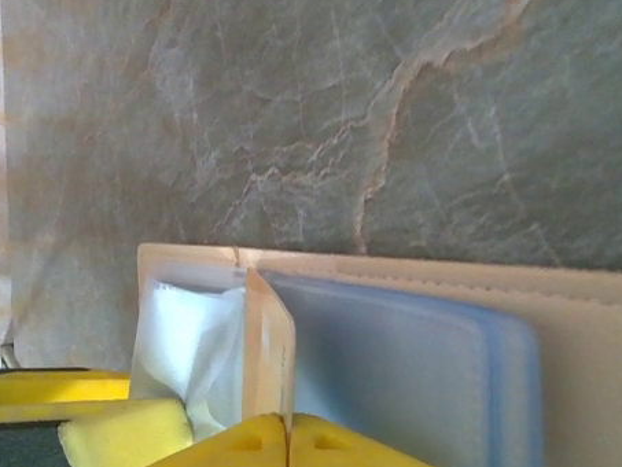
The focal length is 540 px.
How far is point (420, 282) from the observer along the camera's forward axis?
0.090 metres

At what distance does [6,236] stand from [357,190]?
1.930 ft

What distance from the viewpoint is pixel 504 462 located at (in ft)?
0.238

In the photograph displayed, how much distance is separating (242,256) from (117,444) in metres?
0.056

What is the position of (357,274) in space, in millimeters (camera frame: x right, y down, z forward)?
(9, 8, 103)

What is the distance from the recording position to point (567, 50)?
2.81 inches

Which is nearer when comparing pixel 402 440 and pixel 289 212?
pixel 402 440

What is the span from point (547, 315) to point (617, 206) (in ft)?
0.053

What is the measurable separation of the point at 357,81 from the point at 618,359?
65mm

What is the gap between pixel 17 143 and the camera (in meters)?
0.440

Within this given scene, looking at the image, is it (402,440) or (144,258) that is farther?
(144,258)

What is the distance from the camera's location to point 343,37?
106 millimetres

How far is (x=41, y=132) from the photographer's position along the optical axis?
1.154ft

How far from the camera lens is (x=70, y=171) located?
292 millimetres

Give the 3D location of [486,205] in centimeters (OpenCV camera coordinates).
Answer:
(2.6, -0.4, 8.2)

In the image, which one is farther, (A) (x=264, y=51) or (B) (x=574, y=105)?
(A) (x=264, y=51)

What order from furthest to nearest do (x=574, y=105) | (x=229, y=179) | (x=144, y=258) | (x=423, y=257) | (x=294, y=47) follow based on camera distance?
(x=144, y=258) → (x=229, y=179) → (x=294, y=47) → (x=423, y=257) → (x=574, y=105)

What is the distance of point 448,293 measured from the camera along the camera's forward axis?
0.279 feet

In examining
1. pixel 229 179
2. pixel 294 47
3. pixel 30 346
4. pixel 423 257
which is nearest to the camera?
pixel 423 257

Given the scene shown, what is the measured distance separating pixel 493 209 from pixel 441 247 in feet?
0.038

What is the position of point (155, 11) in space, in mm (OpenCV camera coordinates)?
(-54, -76, 183)

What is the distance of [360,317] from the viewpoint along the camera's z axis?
0.320ft

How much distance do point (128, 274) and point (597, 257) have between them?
0.611 feet
